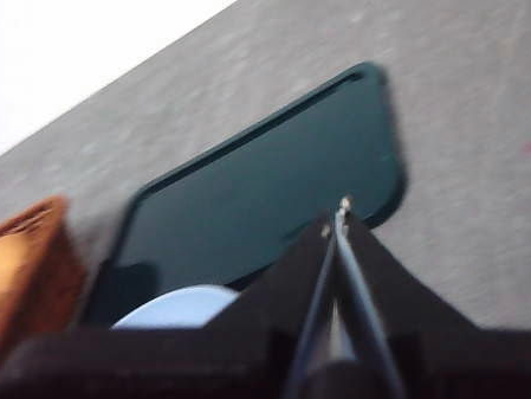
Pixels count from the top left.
Input: Does the blue plate at pixel (179, 308) lie on the left-hand or right-hand side of the gripper? Use a full sentence.
Output: Relative to my fingers, the blue plate at pixel (179, 308) is on my left.
Input: Find: distance between gripper tips and the dark tray at pixel (267, 182). Report lengths in cm. Use a full sentence.
Output: The Euclidean distance from the gripper fingertips to the dark tray at pixel (267, 182) is 25.8 centimetres.
Input: how far forward along the tool axis is the blue plate at pixel (179, 308) relative to the finger tips
Report lengths in cm. Use a full sentence.
Output: In the pointing direction, the distance still to close between the jaws and the blue plate at pixel (179, 308) is 13.8 centimetres.
